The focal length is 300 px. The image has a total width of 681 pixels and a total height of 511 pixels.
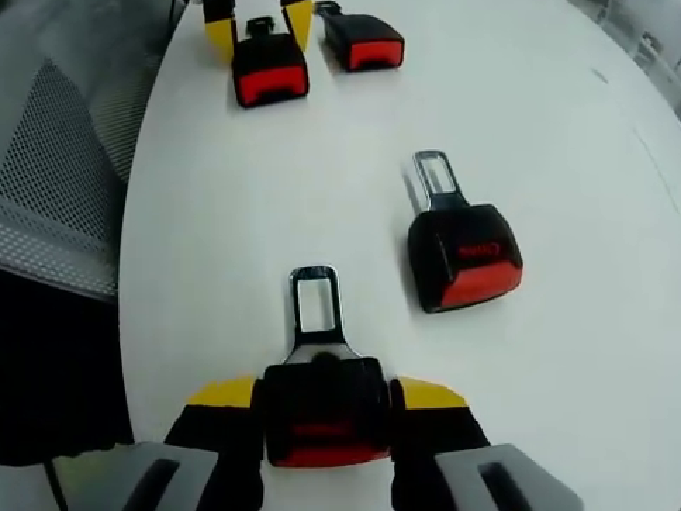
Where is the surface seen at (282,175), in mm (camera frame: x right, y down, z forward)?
(-34, -47, 170)

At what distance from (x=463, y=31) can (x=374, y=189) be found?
0.965ft

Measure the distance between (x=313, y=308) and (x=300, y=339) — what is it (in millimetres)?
16

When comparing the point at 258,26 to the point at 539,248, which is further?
the point at 258,26

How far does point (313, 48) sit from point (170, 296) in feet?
0.789

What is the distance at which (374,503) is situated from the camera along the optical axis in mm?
106

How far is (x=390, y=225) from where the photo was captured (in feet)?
0.530

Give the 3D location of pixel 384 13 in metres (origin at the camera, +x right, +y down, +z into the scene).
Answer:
(0.060, -0.289, 0.269)

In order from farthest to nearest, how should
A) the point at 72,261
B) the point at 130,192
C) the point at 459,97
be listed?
1. the point at 459,97
2. the point at 130,192
3. the point at 72,261

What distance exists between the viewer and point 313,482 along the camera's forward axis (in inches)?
4.29

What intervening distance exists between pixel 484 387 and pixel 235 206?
16.7 cm

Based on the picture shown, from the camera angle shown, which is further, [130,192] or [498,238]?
[130,192]

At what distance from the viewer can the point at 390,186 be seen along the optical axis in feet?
0.564

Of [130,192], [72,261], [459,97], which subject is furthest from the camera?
[459,97]

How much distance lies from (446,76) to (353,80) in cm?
9.2

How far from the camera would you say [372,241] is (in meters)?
0.157

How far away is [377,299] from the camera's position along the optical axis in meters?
0.146

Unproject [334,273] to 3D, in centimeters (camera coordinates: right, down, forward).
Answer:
(-0.3, 0.9, 14.5)

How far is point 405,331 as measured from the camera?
5.52 inches

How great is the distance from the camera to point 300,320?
13.6cm

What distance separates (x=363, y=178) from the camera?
6.80 inches

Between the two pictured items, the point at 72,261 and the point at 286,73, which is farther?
the point at 286,73

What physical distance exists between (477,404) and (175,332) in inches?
6.23
